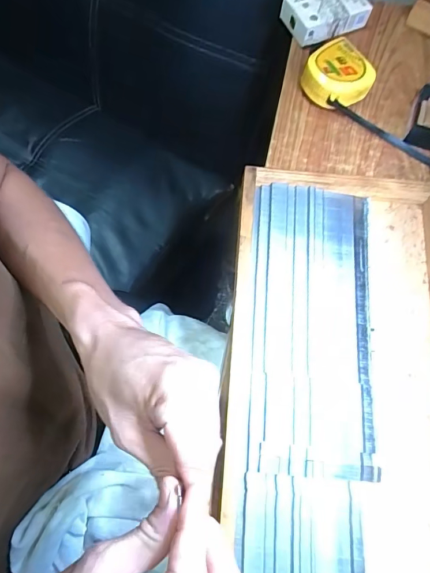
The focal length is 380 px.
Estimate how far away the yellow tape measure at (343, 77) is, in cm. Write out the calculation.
Endpoints: (310, 101), (361, 53)
True size: about 7.6 cm
Apparent size = sqrt((361 - 310)^2 + (101 - 53)^2) = 70 px
Depth = focal length * true size / apparent size = 380 * 7.6 / 70 = 41.3 cm
